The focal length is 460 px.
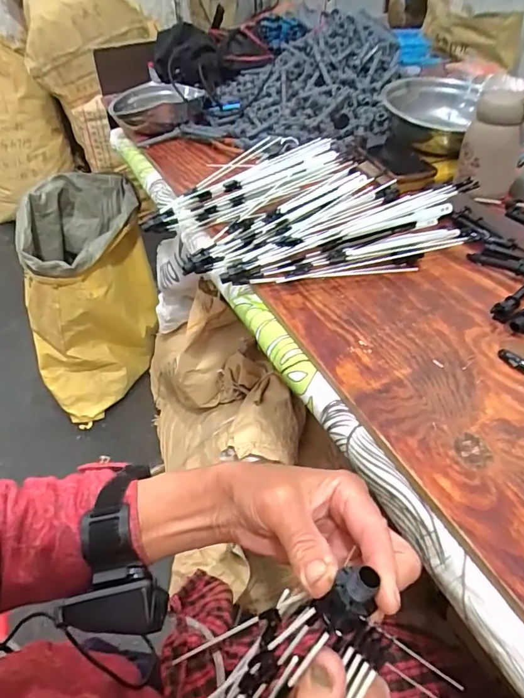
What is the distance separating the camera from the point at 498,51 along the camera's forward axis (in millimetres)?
1970

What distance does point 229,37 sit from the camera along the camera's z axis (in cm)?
128.4

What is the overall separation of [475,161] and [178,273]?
0.596 meters

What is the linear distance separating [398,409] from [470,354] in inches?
4.46

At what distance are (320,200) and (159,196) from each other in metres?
0.350

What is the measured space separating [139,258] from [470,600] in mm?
1373

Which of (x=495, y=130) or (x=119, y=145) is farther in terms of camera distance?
(x=119, y=145)

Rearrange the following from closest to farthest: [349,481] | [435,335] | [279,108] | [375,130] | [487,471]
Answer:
[349,481], [487,471], [435,335], [375,130], [279,108]

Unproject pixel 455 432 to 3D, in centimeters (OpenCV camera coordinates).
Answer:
(16.7, 7.2, 39.4)

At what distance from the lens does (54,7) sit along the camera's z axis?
1.979m

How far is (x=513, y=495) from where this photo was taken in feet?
1.141

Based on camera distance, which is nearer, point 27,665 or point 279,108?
point 27,665

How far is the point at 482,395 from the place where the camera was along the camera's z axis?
0.424m

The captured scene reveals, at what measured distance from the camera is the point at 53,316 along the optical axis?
1217mm

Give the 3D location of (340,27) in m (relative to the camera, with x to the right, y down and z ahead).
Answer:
(0.179, -0.731, 1.034)

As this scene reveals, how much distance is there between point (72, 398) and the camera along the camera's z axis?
4.632 ft

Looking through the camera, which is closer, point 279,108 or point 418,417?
point 418,417

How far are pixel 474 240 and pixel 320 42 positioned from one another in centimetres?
73.9

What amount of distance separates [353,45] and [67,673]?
1.216m

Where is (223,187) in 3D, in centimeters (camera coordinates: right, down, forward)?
(-5.8, -24.1, 67.9)

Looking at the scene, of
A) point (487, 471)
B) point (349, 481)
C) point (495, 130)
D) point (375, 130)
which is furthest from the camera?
point (375, 130)

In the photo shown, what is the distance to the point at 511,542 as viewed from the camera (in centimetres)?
32.3

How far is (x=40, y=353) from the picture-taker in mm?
1374
